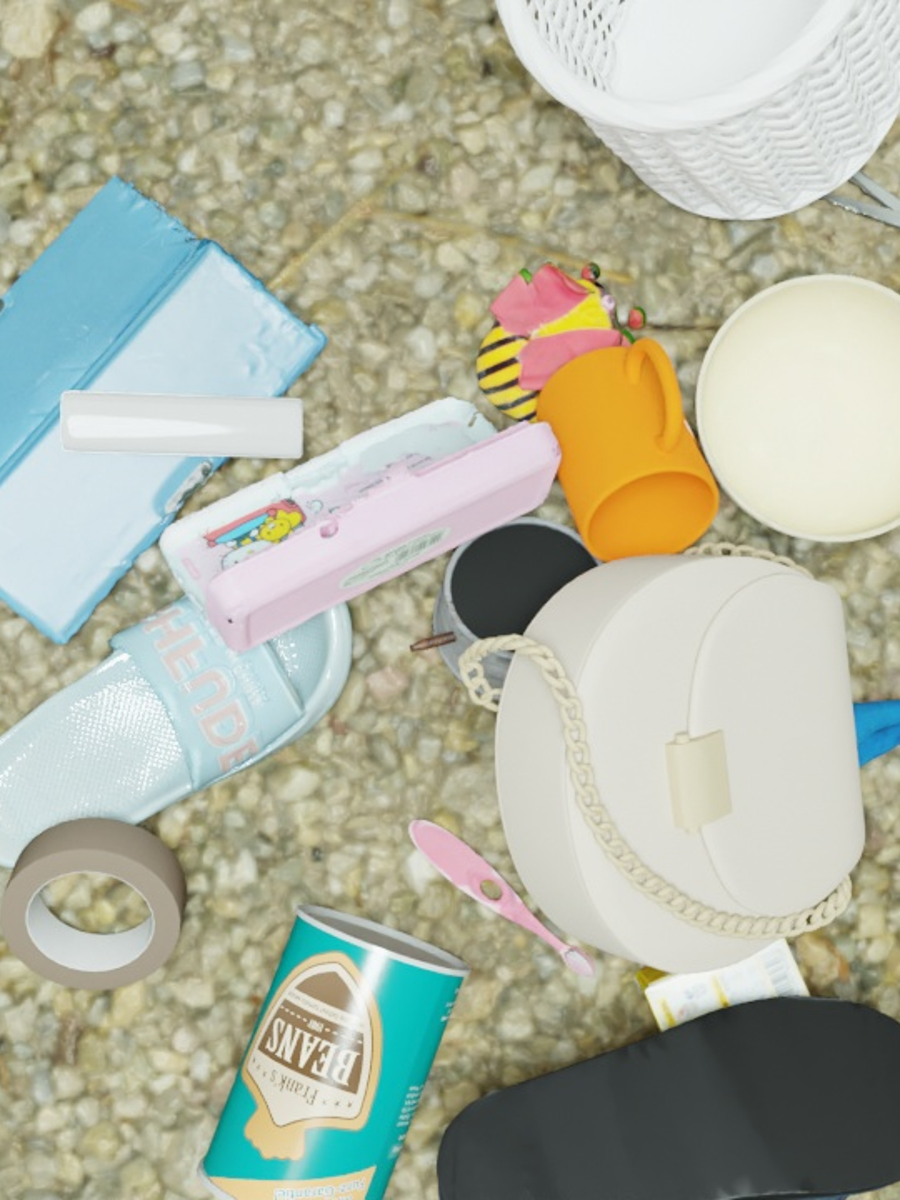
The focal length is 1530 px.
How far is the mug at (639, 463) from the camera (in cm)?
83.4
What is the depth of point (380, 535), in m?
0.770
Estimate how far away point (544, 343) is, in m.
0.867
